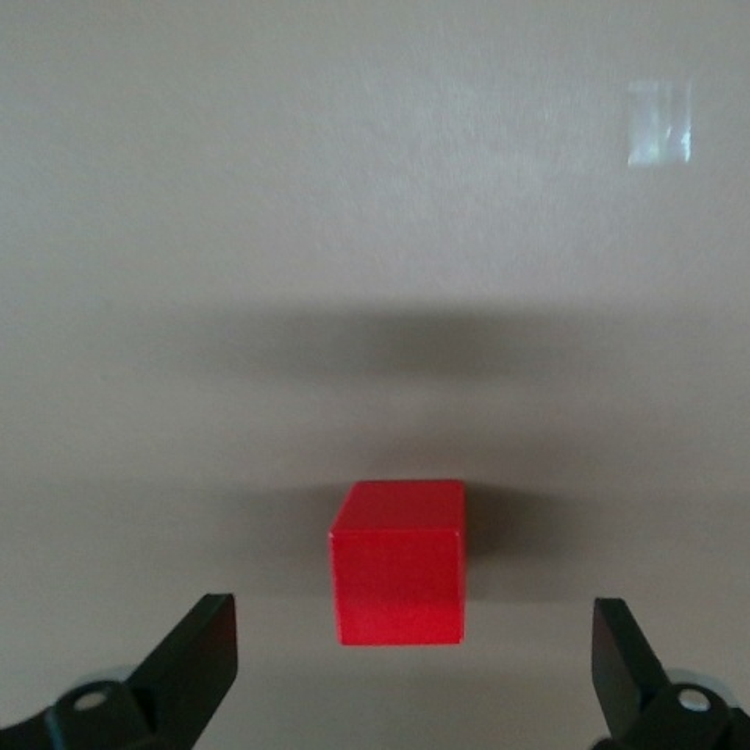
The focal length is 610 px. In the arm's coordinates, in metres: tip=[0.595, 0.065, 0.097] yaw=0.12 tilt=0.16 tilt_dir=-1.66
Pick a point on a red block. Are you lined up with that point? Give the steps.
Red block: pixel (396, 538)
Spot straight below the gripper: (439, 465)
Offset right in the image ≈ -0.013 m
Offset up in the image ≈ -0.009 m
Image right, in the arm's axes = (cos(yaw), sin(yaw)) = (cos(0.12), sin(0.12)) = (0.993, 0.120)
Image up, in the arm's axes = (-sin(yaw), cos(yaw)) = (-0.120, 0.993)
Move = offset right × image right + offset up × image up = -0.013 × (0.993, 0.120) + (-0.009) × (-0.120, 0.993) = (-0.012, -0.010) m
Goal = tip + move = (0.595, 0.065) + (-0.012, -0.010) = (0.583, 0.055) m
Distance to move = √((-0.012)² + (-0.010)²) = 0.016 m
Lined up (within 0.02 m)? 0.016 < 0.02, so yes
